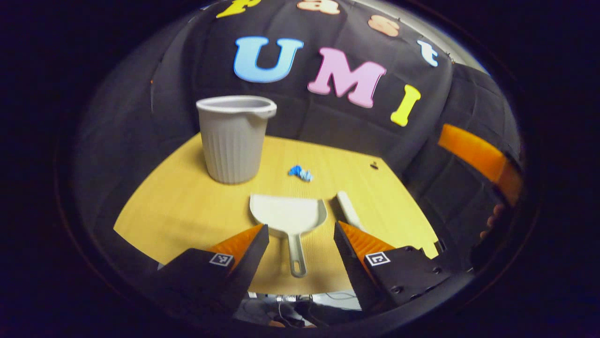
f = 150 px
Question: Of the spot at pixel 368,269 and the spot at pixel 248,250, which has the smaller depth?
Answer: spot at pixel 368,269

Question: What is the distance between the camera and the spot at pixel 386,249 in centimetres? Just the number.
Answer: 8.6

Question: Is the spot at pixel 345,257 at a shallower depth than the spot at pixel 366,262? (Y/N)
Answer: N

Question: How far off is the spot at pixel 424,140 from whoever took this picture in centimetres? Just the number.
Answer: 77.2

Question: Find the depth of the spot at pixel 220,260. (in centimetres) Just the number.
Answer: 6.7

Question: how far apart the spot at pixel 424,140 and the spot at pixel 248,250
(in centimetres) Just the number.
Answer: 119.9

